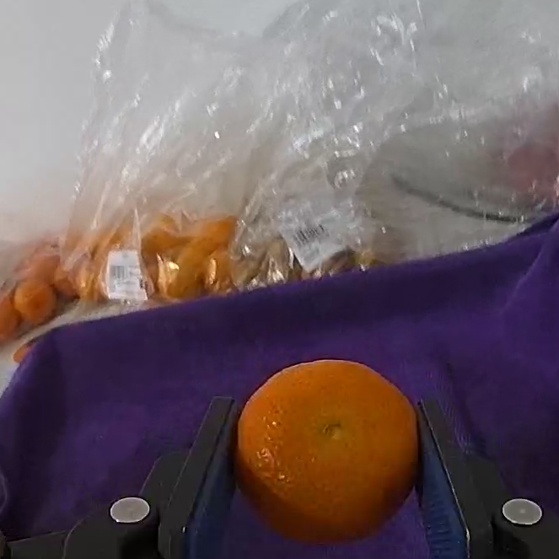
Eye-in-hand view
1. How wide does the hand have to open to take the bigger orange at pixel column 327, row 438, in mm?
~36 millimetres.
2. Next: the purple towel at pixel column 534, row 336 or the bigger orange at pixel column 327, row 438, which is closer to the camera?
The bigger orange.
